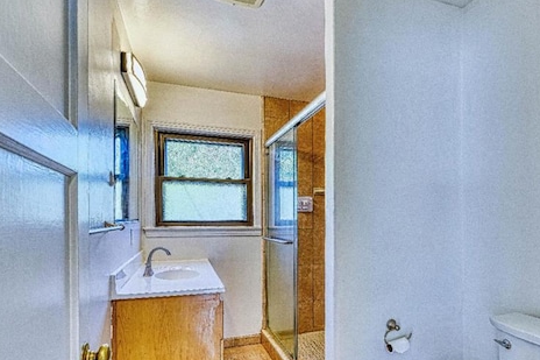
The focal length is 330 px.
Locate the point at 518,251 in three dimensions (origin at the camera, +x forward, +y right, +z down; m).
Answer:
(1.35, 1.08, 0.31)

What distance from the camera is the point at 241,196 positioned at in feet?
10.4

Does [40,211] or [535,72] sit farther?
[535,72]

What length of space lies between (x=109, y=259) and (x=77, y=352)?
1063mm

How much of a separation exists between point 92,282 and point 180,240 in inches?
66.8

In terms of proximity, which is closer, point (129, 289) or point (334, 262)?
point (334, 262)

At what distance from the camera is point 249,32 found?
7.00ft

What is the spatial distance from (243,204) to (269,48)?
4.67ft

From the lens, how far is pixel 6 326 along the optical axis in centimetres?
43

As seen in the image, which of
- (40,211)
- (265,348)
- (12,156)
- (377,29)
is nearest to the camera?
(12,156)

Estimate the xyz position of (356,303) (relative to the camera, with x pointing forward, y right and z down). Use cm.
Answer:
(145, 40, 56)

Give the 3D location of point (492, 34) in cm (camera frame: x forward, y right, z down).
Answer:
(156, 107, -69)

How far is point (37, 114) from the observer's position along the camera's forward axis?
0.52 metres

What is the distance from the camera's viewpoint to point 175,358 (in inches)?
67.2

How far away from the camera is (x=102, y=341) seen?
1.44 metres

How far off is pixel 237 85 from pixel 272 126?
504 millimetres

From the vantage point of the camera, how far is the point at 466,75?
168 centimetres

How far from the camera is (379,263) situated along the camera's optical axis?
1.51 metres

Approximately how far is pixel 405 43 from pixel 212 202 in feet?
6.76

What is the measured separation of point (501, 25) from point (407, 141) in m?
0.67

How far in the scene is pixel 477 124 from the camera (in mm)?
1591

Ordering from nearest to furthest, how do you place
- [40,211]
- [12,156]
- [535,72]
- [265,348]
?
1. [12,156]
2. [40,211]
3. [535,72]
4. [265,348]
